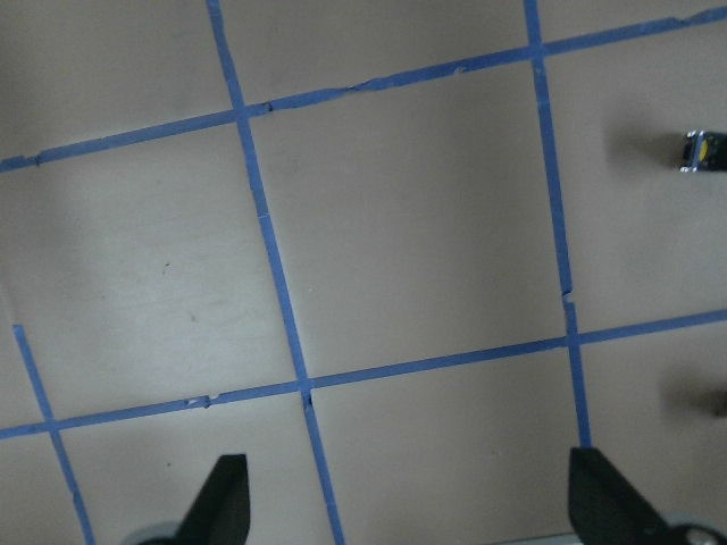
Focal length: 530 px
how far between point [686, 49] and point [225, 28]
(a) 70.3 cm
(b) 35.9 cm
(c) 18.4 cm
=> (b)
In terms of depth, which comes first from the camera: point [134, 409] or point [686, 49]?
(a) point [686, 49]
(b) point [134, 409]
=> (a)
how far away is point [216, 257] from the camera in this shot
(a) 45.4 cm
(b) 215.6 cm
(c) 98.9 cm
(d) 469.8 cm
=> (a)
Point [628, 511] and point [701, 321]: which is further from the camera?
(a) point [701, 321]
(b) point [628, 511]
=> (a)
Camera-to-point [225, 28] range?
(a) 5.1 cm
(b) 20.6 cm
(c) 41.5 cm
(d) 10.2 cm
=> (c)
